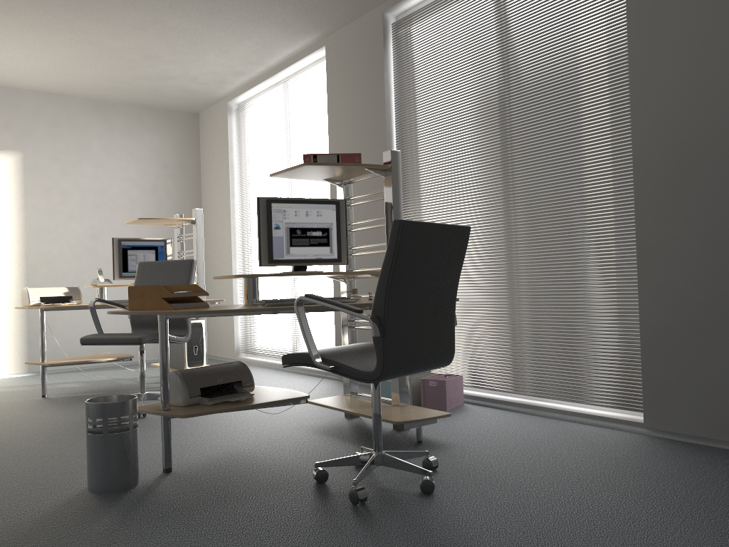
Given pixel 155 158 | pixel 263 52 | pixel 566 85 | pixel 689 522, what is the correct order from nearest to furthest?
pixel 689 522 < pixel 566 85 < pixel 263 52 < pixel 155 158

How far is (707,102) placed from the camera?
2.99m

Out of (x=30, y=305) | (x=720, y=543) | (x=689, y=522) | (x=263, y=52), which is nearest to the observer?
(x=720, y=543)

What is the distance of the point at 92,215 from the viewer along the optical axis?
698 centimetres

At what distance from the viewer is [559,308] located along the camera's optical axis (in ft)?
12.3

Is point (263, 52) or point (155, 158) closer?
point (263, 52)

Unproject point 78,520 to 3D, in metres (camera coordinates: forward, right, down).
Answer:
(2.29, -1.04, 0.89)

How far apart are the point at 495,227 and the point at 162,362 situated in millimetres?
2291

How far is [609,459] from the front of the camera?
2822 millimetres

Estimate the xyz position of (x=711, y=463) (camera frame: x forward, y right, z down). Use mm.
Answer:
(2706, 1487, 813)

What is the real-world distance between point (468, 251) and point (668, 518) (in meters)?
2.43

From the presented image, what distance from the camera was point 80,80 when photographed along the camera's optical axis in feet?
21.0

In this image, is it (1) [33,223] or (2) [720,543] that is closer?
(2) [720,543]

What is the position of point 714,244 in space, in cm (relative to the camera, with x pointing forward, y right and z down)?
(297, 165, -14)

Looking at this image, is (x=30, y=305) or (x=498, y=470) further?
(x=30, y=305)

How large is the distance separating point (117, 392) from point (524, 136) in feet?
12.3

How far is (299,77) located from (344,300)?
369 centimetres

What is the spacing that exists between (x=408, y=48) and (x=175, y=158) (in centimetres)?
374

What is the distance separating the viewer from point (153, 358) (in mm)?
7335

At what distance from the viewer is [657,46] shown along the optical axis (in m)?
3.17

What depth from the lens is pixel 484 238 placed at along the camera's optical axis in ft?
13.8

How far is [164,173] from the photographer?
7.49 meters

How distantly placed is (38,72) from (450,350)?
5.48m
